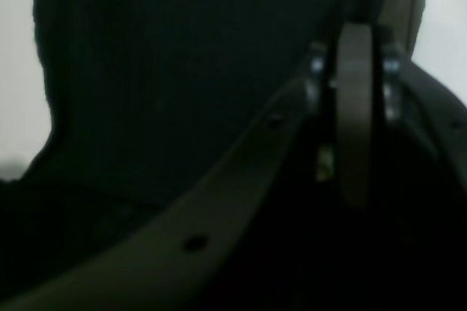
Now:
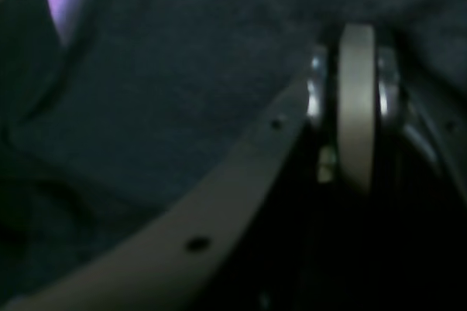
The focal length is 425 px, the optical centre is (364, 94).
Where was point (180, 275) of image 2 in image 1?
on the gripper
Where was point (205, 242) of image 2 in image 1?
on the gripper
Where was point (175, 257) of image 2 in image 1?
on the gripper
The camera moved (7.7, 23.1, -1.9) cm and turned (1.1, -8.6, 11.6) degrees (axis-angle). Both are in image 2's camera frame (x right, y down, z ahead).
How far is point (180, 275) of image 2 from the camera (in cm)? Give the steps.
Match in image 1: it moves with the camera, so can't triangulate
Estimated depth: about 5.1 cm
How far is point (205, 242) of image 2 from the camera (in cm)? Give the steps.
Match in image 1: it moves with the camera, so can't triangulate
Estimated depth: about 5.8 cm
